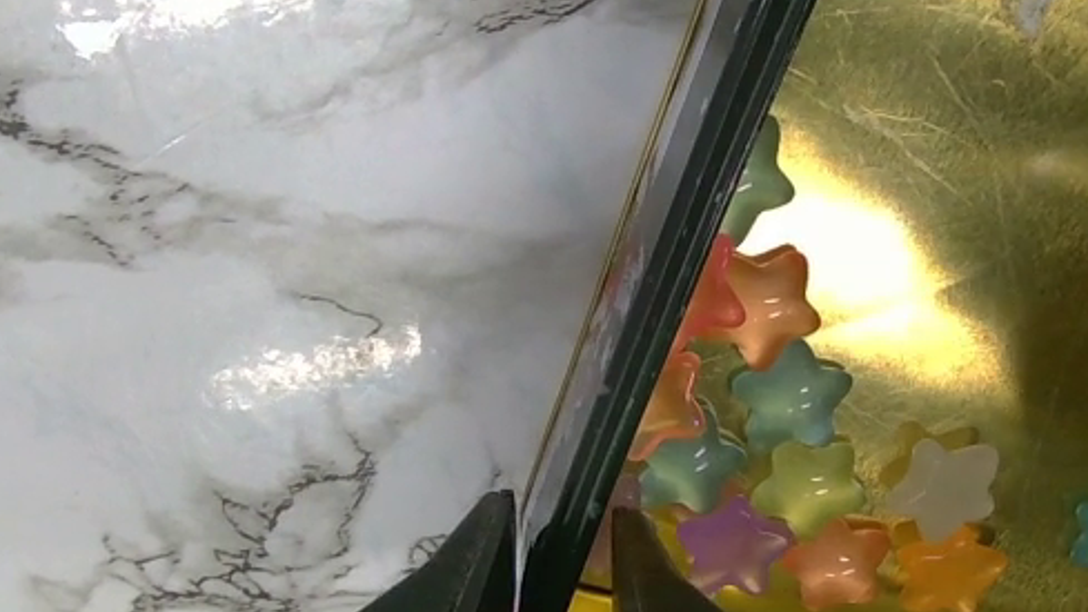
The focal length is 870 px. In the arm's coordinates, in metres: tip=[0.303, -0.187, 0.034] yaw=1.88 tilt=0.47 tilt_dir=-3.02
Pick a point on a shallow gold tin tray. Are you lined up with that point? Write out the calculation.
Shallow gold tin tray: at (1046, 230)
Where the gripper would land: (573, 527)
Gap right in the image ≈ 0.079 m
Gap up in the image ≈ 0.047 m
Image right, in the arm's axes = (cos(yaw), sin(yaw)) = (cos(1.88), sin(1.88)) = (-0.304, 0.953)
Image up, in the arm's axes = (-sin(yaw), cos(yaw)) = (-0.953, -0.304)
Move = gap right × image right + gap up × image up = 0.079 × (-0.304, 0.953) + 0.047 × (-0.953, -0.304) = (-0.069, 0.061) m
Goal = tip + move = (0.303, -0.187) + (-0.069, 0.061) = (0.234, -0.126) m
Distance to move = √((-0.069)² + 0.061²) = 0.092 m
Lined up (within 0.02 m)? 0.092 ≥ 0.02, so no
